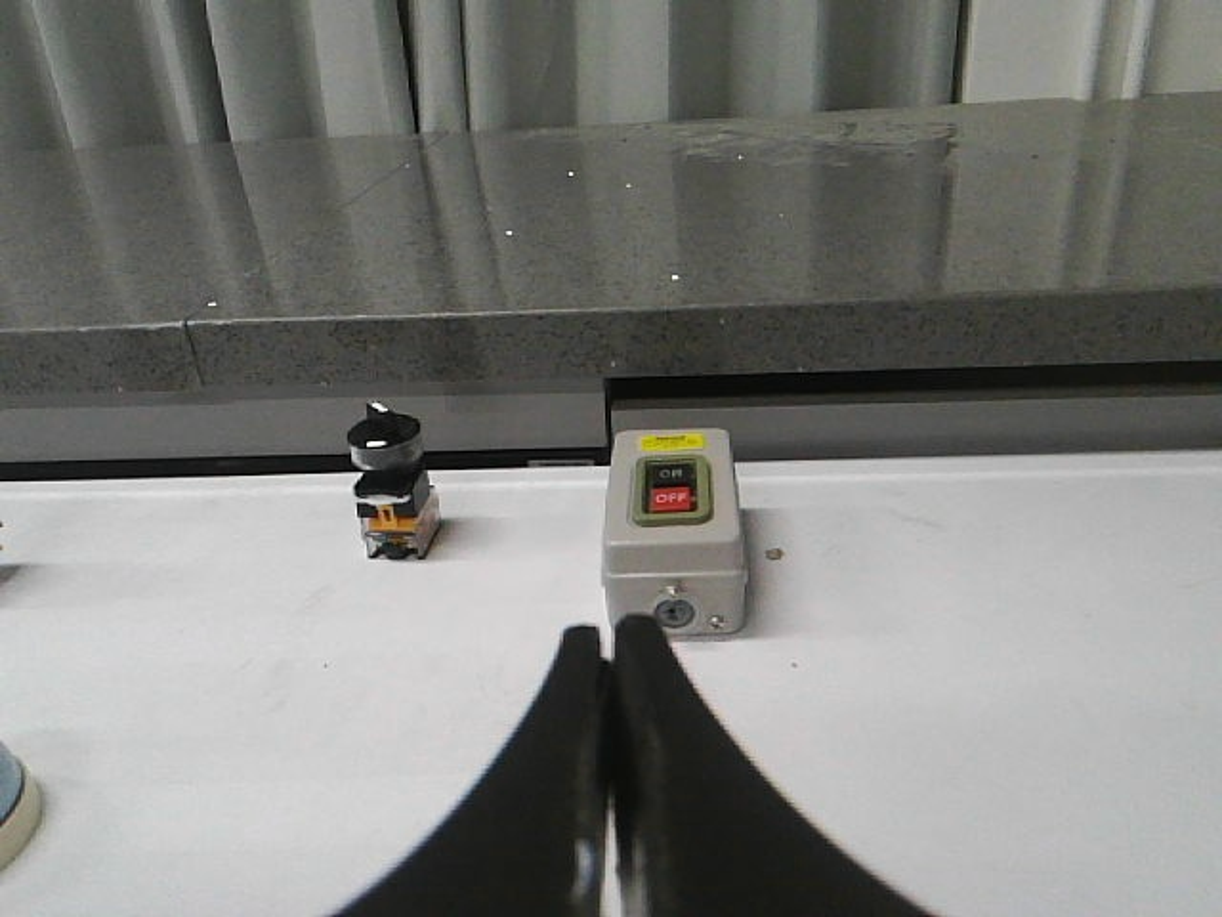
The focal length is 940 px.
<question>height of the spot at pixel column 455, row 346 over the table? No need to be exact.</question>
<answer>3 inches</answer>
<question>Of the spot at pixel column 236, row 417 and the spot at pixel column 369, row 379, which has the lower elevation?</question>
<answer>the spot at pixel column 236, row 417</answer>
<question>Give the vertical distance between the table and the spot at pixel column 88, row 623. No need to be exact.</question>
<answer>0 inches</answer>
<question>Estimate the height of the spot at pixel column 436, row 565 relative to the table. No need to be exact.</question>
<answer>0 inches</answer>
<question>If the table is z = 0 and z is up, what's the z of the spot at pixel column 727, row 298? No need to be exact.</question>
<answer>4 inches</answer>
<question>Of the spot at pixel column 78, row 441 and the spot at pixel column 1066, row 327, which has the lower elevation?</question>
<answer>the spot at pixel column 78, row 441</answer>
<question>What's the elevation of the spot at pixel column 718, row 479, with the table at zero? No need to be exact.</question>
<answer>2 inches</answer>
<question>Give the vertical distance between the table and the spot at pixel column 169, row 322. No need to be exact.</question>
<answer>4 inches</answer>
